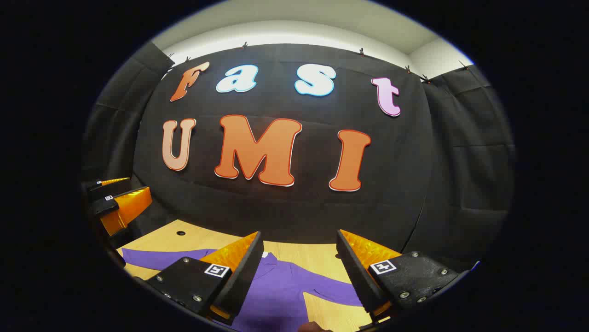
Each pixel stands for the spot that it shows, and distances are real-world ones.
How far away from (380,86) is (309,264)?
106.2 cm

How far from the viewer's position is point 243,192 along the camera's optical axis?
2.083 ft

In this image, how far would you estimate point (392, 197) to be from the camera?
2.177 ft

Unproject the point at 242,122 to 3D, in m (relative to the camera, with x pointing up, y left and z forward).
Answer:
(0.230, 0.227, 0.571)

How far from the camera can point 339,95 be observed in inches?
22.62

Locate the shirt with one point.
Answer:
[280,290]

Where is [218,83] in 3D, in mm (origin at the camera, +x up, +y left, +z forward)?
(521, 410, 571)

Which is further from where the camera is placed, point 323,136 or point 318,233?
point 318,233

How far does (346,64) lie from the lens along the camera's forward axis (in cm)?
56.3

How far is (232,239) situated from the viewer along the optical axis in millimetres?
660

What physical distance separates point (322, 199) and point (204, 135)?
0.652 metres

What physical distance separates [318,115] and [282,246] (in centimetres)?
74.1

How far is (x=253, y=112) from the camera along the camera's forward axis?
57.2 cm

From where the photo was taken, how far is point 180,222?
0.652 meters

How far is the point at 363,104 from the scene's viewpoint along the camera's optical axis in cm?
58.3

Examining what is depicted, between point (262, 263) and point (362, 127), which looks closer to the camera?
point (262, 263)

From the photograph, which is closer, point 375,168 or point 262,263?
point 262,263

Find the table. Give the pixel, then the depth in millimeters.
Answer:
(317, 251), 654 millimeters

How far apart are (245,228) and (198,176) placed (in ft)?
1.272
